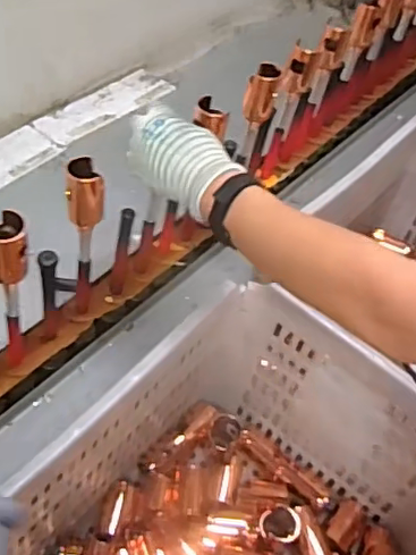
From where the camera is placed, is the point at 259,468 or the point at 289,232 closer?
the point at 289,232

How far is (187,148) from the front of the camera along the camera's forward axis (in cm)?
68.7

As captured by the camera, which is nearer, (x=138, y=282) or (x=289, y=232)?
(x=289, y=232)

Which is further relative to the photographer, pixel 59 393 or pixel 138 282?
pixel 138 282

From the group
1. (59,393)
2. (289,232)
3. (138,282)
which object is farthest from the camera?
(138,282)

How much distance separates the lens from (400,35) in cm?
130.9

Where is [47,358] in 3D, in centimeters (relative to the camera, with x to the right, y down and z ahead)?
(-20.0, 9.9, 77.6)

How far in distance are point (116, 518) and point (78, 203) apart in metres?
0.408

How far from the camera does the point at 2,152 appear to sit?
1.041m

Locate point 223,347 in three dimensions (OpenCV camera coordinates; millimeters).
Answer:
(17, 91, 861)

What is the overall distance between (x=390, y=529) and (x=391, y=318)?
485 millimetres

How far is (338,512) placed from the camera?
0.903 m

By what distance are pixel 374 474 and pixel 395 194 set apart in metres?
0.608

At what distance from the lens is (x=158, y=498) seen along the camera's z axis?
851 millimetres

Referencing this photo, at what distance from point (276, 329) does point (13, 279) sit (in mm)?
363

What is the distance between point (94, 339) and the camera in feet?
2.735

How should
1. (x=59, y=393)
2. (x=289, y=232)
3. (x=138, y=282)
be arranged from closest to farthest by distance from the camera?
(x=289, y=232), (x=59, y=393), (x=138, y=282)

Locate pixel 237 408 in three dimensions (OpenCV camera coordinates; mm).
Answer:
(38, 188, 959)

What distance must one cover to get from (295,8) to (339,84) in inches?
22.53

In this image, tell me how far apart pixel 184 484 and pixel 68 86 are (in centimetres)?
73.1

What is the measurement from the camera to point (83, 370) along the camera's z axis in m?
0.795

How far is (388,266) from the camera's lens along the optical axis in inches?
19.79

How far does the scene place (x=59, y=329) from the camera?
2.618ft
